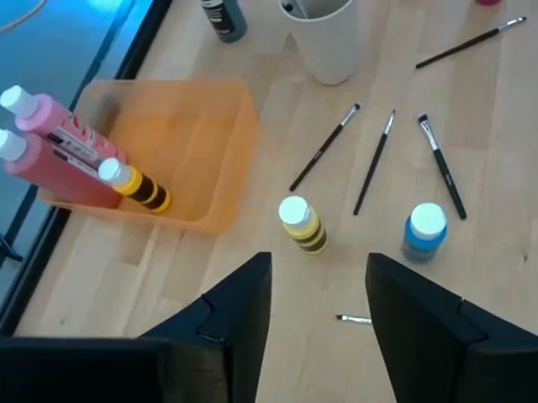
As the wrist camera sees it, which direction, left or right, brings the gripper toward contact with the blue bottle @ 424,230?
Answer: Right.
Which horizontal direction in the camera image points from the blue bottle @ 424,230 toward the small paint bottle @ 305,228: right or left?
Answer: Left.
